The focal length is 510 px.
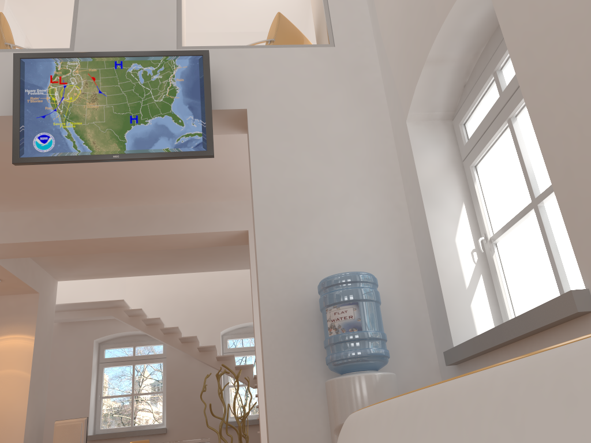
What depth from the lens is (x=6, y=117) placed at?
3795 mm

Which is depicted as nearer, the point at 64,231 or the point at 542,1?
the point at 542,1

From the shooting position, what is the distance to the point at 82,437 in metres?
6.99

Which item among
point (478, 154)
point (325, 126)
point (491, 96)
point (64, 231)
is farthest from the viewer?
point (64, 231)

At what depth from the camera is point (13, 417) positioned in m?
7.01

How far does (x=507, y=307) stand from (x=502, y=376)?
2723 millimetres

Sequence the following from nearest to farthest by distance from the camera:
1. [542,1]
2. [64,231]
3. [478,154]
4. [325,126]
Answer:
[542,1] → [478,154] → [325,126] → [64,231]

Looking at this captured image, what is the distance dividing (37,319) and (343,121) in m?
5.96

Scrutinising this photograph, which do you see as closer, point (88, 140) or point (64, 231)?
point (88, 140)

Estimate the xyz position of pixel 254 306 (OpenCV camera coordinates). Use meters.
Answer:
(-0.47, 0.96, 5.84)

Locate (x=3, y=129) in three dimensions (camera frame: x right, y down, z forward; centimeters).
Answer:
(-224, -71, 393)

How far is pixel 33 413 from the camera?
23.8 feet

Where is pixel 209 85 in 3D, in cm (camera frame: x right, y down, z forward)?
(-63, -101, 378)

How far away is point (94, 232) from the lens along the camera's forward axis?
604cm

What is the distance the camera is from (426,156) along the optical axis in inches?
140

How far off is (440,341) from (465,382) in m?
2.74

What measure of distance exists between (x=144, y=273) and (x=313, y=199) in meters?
5.63

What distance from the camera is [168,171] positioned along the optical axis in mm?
5536

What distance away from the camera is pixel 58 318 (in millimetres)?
8811

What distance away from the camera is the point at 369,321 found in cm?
294

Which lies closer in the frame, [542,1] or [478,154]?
[542,1]

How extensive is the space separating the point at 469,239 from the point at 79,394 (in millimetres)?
8035

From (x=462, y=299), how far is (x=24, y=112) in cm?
324
